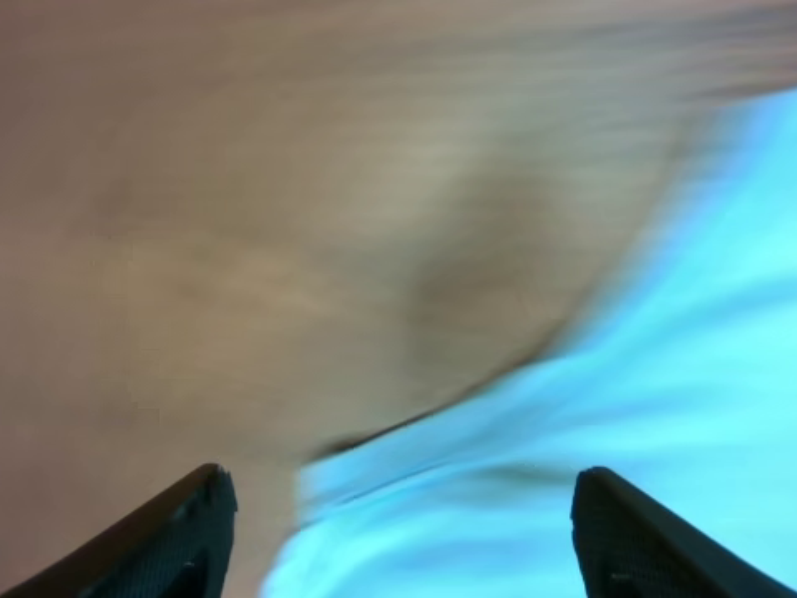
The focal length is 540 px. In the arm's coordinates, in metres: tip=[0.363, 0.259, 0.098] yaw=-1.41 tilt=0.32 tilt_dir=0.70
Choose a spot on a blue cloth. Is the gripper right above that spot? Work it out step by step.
Blue cloth: at (741, 387)
Going straight down, the gripper lands at: (450, 349)
Gap right in the image ≈ 0.097 m
Gap up in the image ≈ -0.009 m
Image right, in the arm's axes = (cos(yaw), sin(yaw)) = (cos(-1.41), sin(-1.41)) = (0.160, -0.987)
Image up, in the arm's axes = (-sin(yaw), cos(yaw)) = (0.987, 0.160)
Move = gap right × image right + gap up × image up = 0.097 × (0.160, -0.987) + (-0.009) × (0.987, 0.160) = (0.007, -0.097) m
Goal = tip + move = (0.363, 0.259) + (0.007, -0.097) = (0.370, 0.162) m
Distance to move = √(0.007² + (-0.097)²) = 0.097 m
Lined up (within 0.02 m)? 0.097 ≥ 0.02, so no
